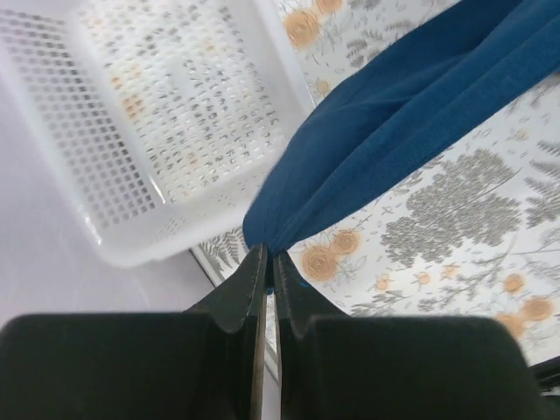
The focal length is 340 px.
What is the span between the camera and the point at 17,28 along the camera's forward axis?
1.213 feet

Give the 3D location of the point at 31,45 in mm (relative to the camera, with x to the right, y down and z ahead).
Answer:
(-267, -186, 374)

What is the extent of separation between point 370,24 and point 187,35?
0.666 feet

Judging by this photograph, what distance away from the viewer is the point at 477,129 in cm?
35.0

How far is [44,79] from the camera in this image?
372 millimetres

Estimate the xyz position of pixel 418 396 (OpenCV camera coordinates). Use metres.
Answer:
(0.012, 0.016, 0.029)

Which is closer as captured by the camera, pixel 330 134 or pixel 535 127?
pixel 330 134

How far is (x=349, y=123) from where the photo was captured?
144mm

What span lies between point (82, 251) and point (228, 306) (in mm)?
322

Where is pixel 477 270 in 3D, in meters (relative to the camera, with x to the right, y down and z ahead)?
(0.228, 0.064, 0.380)

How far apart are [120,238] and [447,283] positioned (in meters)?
0.368

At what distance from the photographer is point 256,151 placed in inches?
15.80

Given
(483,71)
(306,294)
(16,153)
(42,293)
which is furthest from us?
(16,153)

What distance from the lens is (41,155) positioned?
363mm

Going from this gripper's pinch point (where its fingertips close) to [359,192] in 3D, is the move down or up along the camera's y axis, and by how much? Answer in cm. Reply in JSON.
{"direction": "up", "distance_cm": 2.6}

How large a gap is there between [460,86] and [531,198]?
30.4 centimetres

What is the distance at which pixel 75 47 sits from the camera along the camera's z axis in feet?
1.377

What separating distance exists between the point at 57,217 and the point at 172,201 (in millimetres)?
132

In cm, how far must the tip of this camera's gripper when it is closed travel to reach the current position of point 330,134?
5.7

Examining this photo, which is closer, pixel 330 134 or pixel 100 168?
pixel 330 134

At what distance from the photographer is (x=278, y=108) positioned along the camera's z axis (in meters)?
0.385

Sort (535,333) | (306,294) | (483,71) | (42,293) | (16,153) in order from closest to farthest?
(306,294) → (483,71) → (42,293) → (16,153) → (535,333)

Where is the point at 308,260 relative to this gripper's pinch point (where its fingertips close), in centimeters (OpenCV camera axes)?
(4.5, 4.0, 27.1)

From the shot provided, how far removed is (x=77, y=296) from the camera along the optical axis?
12.50 inches

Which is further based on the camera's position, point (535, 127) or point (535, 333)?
point (535, 333)

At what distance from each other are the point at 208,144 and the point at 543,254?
0.390 meters

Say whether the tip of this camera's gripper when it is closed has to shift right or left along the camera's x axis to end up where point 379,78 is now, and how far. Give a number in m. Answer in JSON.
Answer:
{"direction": "right", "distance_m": 0.046}
